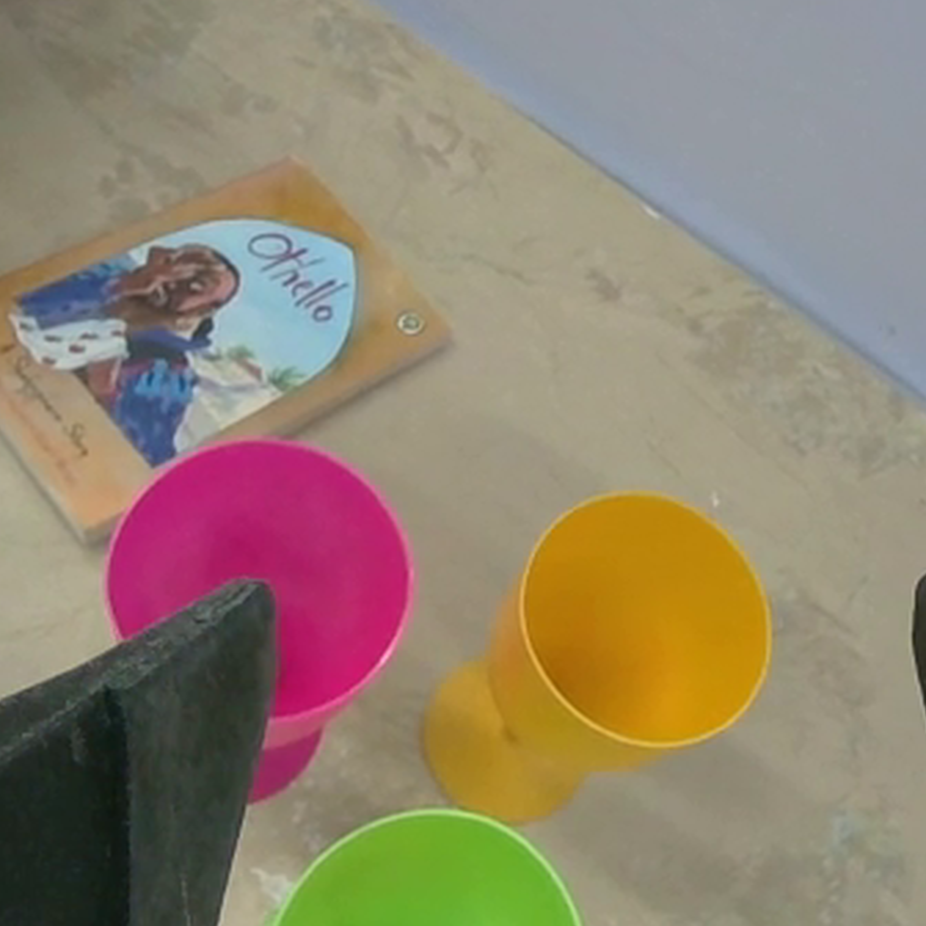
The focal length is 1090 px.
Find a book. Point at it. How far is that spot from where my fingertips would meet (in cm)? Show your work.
Where the fingertips would meet: pixel (583, 592), depth ~ 15.0 cm
Book: pixel (227, 318), depth ~ 50.6 cm
Forward = object depth - fingertip depth = 50.6 - 15.0 = 35.6 cm
Right of the fingertips ~ -17.0 cm
Down from the fingertips ~ -9.0 cm
Straight-line distance = sqrt(forward**2 + right**2 + down**2) = sqrt(35.6**2 + (-17.0)**2 + (-9.0)**2) = 40.5 cm
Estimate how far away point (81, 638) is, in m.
0.432
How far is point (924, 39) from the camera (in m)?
0.522
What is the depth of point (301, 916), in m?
0.300
